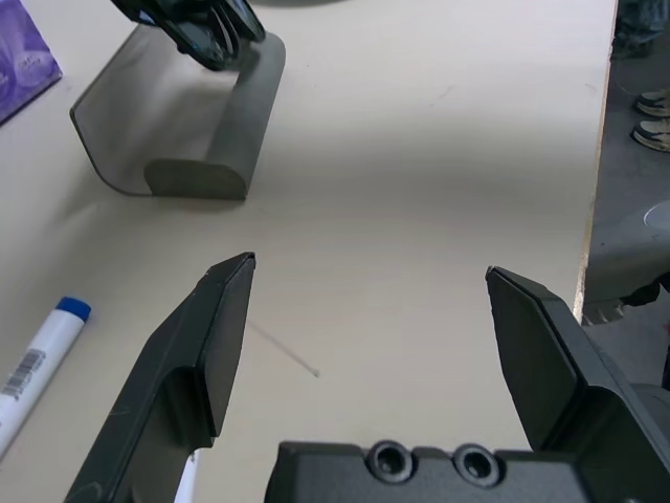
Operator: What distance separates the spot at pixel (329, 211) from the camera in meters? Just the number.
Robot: 0.238
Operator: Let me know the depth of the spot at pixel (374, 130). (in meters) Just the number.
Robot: 0.285
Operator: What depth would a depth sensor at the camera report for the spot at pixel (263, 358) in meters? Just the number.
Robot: 0.183
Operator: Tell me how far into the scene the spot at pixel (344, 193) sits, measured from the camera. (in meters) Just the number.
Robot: 0.247
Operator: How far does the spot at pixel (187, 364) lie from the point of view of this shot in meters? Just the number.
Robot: 0.079
